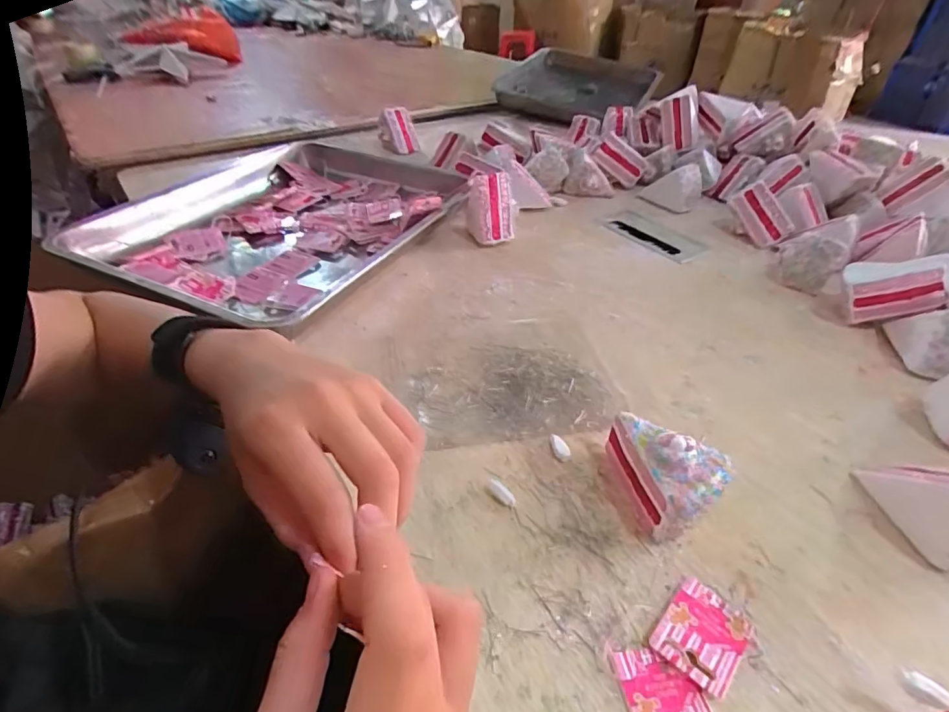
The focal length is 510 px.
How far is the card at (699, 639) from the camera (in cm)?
30.3
